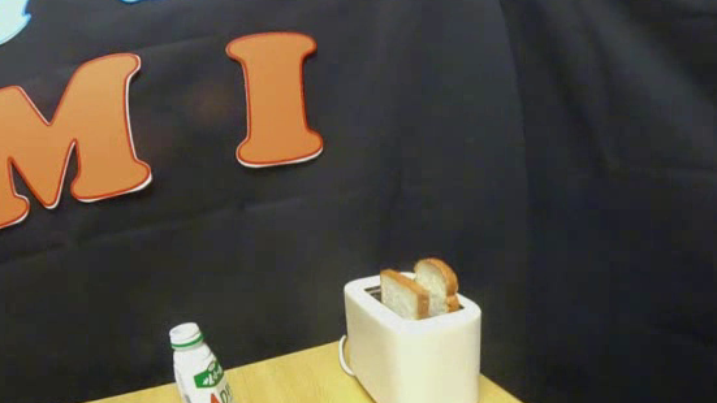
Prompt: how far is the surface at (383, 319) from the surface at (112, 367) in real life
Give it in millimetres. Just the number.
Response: 596

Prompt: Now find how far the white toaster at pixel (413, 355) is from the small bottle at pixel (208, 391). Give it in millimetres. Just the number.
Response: 236

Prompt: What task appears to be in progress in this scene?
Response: Bread appears to be in the process of being toasted, or of being placed in or removed from a toaster.

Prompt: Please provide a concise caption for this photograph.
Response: Toaster and bottle on a wooden table

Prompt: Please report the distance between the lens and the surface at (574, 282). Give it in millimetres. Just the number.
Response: 821

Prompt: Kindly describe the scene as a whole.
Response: A white toaster holding slices of bread stands on a light wooden surface, with a white and green bottle to its left. Behind them hangs a dark cloth backdrop decorated with large orange letters, including an M and an I. Parts of blue decorations are also visible at the upper left.

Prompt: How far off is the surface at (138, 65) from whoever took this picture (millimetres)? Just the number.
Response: 669

